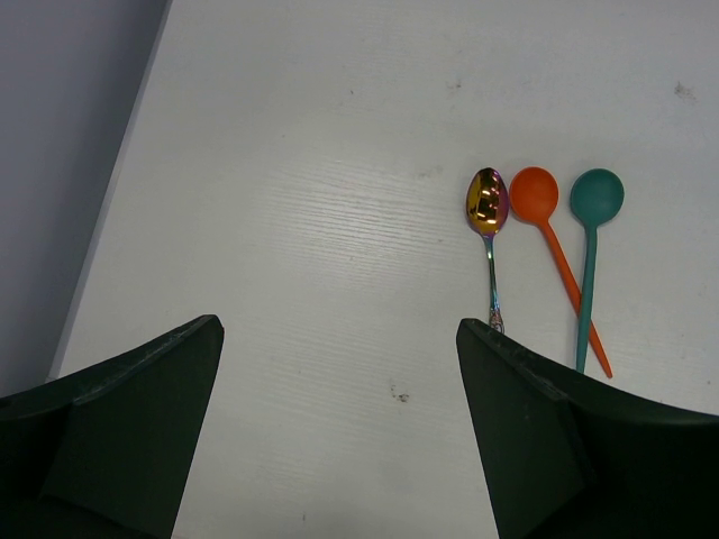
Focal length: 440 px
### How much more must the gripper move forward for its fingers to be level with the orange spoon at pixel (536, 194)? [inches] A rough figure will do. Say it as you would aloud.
seven inches

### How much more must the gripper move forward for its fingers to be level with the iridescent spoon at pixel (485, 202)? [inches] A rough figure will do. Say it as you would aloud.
seven inches

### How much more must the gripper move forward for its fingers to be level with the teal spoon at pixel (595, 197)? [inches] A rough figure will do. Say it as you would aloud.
seven inches

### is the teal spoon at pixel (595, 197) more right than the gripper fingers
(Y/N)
Y

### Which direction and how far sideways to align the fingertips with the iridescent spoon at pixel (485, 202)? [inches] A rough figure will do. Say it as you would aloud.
right by four inches

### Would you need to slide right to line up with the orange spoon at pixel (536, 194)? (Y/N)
Y

